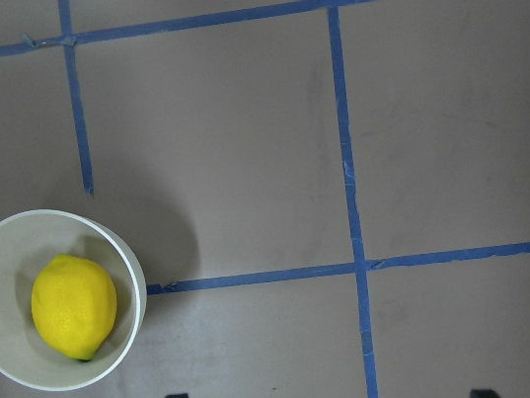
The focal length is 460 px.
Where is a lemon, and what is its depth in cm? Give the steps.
Location: (72, 290)
Edges: (52, 346), (94, 262)
Size in the image = √((94 - 52)² + (346 - 262)²) = 94 px
True size ≈ 7.7 cm
Depth = focal length · true size / size in the image = 460 · 7.7 / 94 = 37.7 cm
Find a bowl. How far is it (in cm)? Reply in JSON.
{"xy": [20, 246], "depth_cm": 40.3}
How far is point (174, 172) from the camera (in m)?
0.43
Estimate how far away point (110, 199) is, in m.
0.43
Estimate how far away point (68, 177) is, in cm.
43.2
